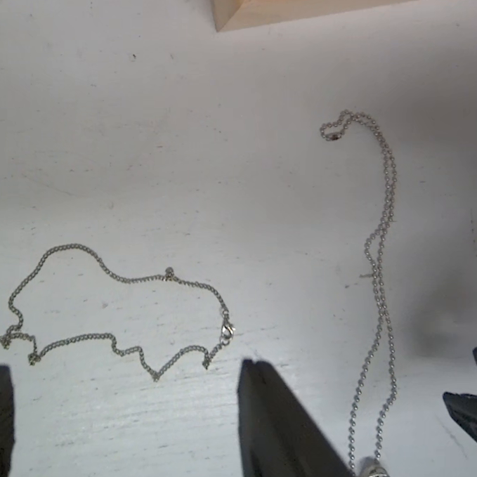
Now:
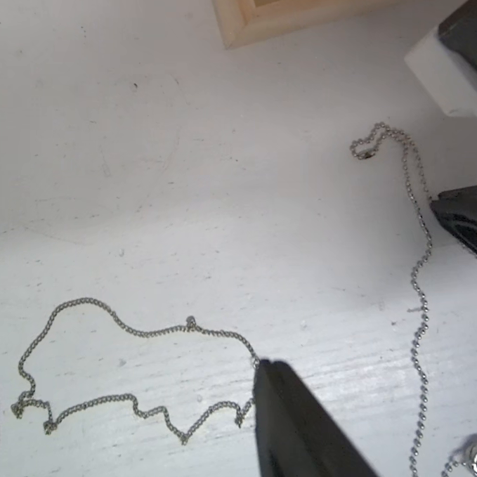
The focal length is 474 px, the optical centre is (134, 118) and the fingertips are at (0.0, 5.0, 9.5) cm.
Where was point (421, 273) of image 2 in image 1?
[373, 244]
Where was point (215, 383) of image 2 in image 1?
[187, 328]
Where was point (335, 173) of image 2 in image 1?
[305, 150]
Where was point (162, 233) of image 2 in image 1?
[149, 191]
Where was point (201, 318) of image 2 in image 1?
[179, 270]
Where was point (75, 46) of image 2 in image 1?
[81, 15]
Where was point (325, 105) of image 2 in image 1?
[300, 90]
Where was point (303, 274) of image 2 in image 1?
[271, 237]
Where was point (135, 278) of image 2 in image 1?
[121, 229]
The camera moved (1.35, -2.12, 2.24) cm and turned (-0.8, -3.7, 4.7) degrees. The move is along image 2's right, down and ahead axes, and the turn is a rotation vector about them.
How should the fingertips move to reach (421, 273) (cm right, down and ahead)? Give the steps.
Match in image 1: (373, 244)
Lens distortion: small
With the camera's turn undone = (373, 244) rotated by (0.8, 3.7, -4.7) degrees = (422, 219)
Disparity in y = 219 - 273 = -54 px
Pixels from centre = 219 - 118 = 101 px
Depth = (focal length * move down - pixels from centre * move ahead) / disparity = (474 * (-2.12) - 101 * 2.24) / (-54) = (-1004.88 - 226.24) / (-54) = -1231.12 / (-54) = 22.8 cm
Right of the camera ~ 13.8 cm
Down from the camera ~ 7.0 cm
Offset = (right, down, depth) - fingertips = (13.8, 7.0, 22.8) - (0.0, 5.0, 9.5) = (13.8, 2.0, 13.3) cm
Would closing now pinch that exact spot? no
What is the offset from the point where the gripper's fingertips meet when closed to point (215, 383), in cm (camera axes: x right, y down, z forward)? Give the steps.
Match in image 1: (187, 328)
Lens distortion: small
With the camera's turn undone = (187, 328) rotated by (0.8, 3.7, -4.7) degrees = (235, 316)
Disparity in y = 316 - 383 = -67 px
Pixels from centre = 316 - 118 = 198 px
Depth = (focal length * move down - pixels from centre * move ahead) / disparity = (474 * (-2.12) - 198 * 2.24) / (-67) = (-1004.88 - 443.52) / (-67) = -1448.4 / (-67) = 21.6 cm
Right of the camera ~ 3.7 cm
Down from the camera ~ 11.4 cm
Offset = (right, down, depth) - fingertips = (3.7, 11.4, 21.6) - (0.0, 5.0, 9.5) = (3.7, 6.4, 12.1) cm
Would closing now pinch that exact spot? no
